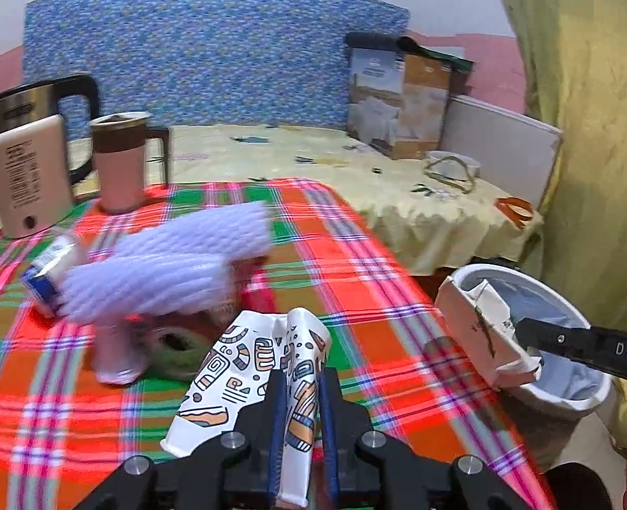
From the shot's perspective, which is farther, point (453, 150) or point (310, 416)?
point (453, 150)

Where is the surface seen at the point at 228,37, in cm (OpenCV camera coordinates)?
(-36.6, -100.5, 115.8)

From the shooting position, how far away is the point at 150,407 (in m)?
0.159

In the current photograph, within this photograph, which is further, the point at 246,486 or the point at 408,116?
the point at 408,116

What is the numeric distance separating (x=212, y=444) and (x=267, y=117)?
5.134 ft

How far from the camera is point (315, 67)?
54.25 inches

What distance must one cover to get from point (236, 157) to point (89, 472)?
974 mm

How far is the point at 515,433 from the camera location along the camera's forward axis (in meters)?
0.172

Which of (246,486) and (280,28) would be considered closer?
(246,486)

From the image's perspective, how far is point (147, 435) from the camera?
5.62 inches

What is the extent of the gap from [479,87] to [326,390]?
5.291 feet

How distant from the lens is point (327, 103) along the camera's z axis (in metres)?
1.503

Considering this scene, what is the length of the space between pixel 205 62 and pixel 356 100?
732 mm

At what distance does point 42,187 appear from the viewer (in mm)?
312

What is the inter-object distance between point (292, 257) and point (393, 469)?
0.915 ft

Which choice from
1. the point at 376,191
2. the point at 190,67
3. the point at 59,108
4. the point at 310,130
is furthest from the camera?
the point at 310,130

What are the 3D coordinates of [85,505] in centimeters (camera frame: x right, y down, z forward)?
(-4.8, 5.0, 3.7)

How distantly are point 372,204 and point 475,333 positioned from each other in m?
0.567

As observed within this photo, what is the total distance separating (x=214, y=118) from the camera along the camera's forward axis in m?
1.345

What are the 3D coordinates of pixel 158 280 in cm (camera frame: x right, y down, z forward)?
(-8.2, 1.2, 15.4)

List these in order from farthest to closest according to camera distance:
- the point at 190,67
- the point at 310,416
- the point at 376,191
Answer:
the point at 190,67 → the point at 376,191 → the point at 310,416

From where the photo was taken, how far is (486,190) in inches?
42.23

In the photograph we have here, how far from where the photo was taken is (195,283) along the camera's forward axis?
0.155m
